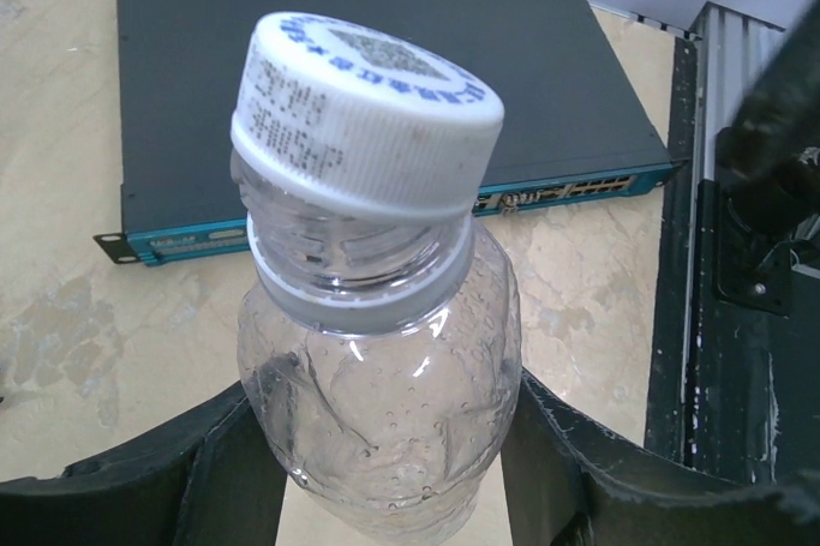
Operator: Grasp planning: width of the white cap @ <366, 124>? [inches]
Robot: 1.1 inches
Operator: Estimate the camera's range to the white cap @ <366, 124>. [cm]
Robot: 5.0 centimeters
